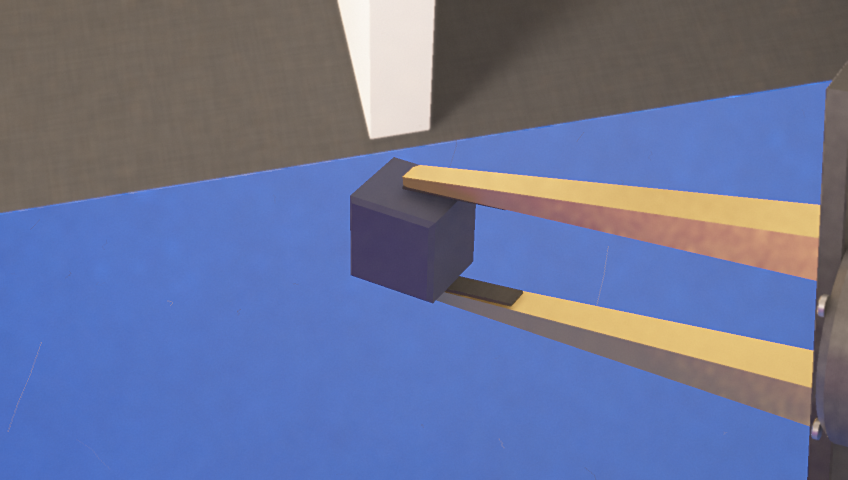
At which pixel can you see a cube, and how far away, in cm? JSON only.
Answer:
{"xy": [408, 235], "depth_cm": 44.2}

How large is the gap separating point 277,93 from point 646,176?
1158 millimetres

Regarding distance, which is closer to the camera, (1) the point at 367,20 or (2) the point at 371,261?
(2) the point at 371,261

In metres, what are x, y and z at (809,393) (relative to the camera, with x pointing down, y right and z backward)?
(0.037, 0.092, -0.410)

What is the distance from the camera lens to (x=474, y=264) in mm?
583

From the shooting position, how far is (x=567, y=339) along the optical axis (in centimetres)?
44.3

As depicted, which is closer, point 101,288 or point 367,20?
point 101,288

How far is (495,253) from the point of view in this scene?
1.922ft

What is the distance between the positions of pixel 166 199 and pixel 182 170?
1.10 m

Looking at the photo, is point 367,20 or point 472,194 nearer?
point 472,194

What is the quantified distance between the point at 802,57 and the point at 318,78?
497mm

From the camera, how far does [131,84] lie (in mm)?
1735

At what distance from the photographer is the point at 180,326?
0.57 metres

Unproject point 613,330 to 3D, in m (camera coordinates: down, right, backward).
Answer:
(0.023, 0.048, -0.436)

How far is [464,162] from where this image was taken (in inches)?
23.83

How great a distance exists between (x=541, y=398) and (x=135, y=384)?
0.13 m

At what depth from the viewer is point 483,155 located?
607 mm

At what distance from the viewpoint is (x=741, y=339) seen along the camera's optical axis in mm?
429
